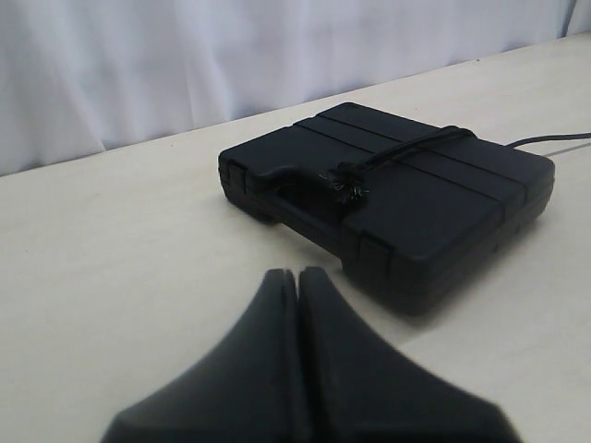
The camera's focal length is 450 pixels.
> depth from camera for pixel (x=431, y=219)
approximately 35.0cm
> How far does pixel (x=335, y=213) lie from the point of view of this shot?
approximately 38.1cm
> camera to the table at (x=112, y=259) distance pls
approximately 43.8cm
> what depth is the black case at (x=434, y=212) at
approximately 35.7cm
> Which object has the greater depth, pixel (x=299, y=79) or pixel (x=369, y=365)?
pixel (x=299, y=79)
> Is pixel (x=87, y=285) nearer to the point the photo was taken from than pixel (x=521, y=332)? Answer yes or no.
no
> Tell me the distance from the viewpoint to pixel (x=426, y=27).
approximately 79.4cm
> Give me the direct distance from the table at (x=112, y=259) to pixel (x=431, y=219).
approximately 29.7cm
